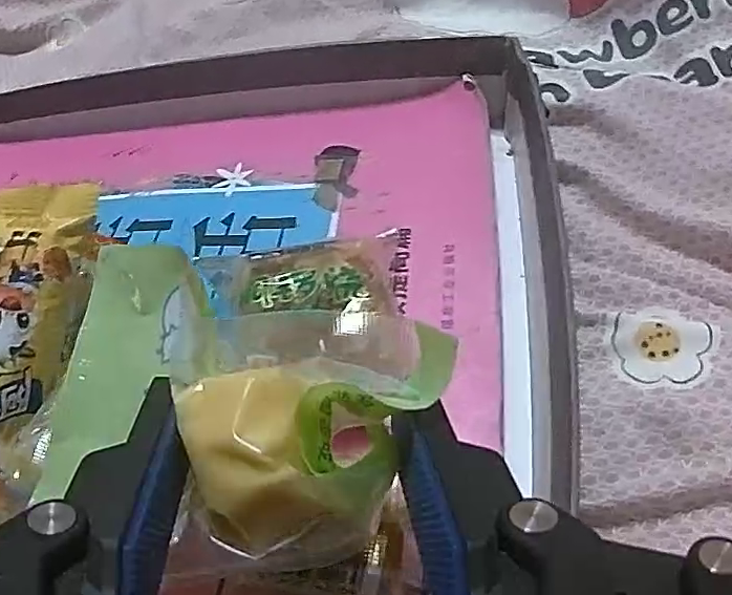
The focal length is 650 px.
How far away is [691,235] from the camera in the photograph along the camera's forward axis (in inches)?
7.62

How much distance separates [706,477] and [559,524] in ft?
0.288

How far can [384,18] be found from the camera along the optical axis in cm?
32.2

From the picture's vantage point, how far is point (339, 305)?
169mm

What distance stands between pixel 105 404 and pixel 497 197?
0.145 meters

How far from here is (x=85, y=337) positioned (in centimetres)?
14.4

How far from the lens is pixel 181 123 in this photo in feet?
0.943

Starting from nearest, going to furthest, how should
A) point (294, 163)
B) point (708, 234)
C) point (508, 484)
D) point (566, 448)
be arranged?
point (508, 484)
point (566, 448)
point (708, 234)
point (294, 163)

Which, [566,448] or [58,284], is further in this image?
[58,284]

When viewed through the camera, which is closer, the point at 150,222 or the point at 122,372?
the point at 122,372

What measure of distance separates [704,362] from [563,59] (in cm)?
15.9

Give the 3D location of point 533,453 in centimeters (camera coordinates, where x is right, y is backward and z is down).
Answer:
(4.3, -15.9, 4.1)

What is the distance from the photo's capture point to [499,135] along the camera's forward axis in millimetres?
236

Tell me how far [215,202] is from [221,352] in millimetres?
137

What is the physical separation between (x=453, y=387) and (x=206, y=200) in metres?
0.129

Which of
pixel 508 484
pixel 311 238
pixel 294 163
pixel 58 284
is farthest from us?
pixel 294 163

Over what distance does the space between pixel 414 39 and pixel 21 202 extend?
0.168 meters

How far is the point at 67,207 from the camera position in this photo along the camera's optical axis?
0.167m

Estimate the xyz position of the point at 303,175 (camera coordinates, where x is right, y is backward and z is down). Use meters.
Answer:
(-0.024, -0.249, -0.048)

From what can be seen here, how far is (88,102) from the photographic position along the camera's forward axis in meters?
0.288

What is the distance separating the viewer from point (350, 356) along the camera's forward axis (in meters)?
0.120

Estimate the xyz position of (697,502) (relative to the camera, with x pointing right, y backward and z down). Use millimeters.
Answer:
(85, -142, 53)
